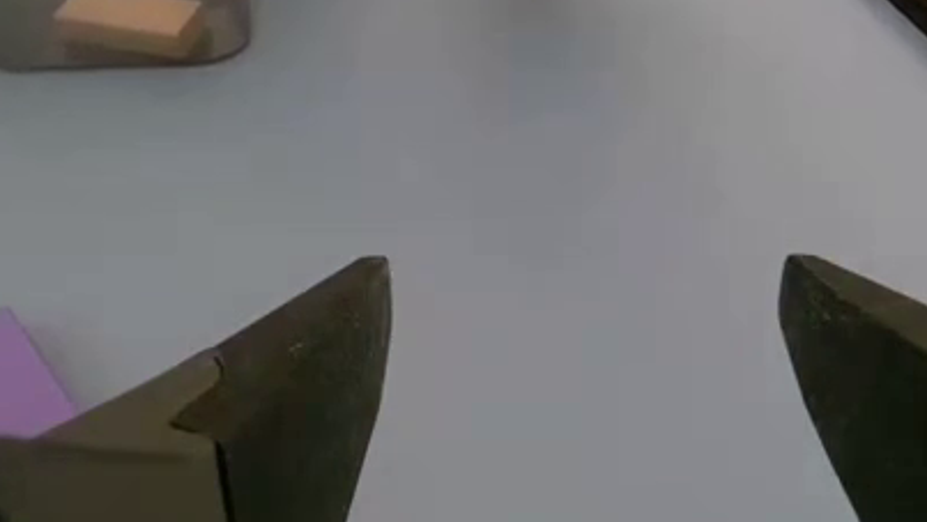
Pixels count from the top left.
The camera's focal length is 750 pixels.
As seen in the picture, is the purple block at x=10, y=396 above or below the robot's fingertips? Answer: Below.
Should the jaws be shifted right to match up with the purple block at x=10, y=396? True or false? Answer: False.
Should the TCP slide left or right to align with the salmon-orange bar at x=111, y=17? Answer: Left.
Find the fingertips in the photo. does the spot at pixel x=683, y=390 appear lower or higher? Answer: Lower.
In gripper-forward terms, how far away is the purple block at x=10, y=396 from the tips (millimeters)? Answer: 82 mm.
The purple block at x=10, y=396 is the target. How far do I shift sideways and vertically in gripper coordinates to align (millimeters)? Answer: Left: 159 mm, down: 86 mm.
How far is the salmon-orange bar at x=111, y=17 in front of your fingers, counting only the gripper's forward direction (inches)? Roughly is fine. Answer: 9 in.
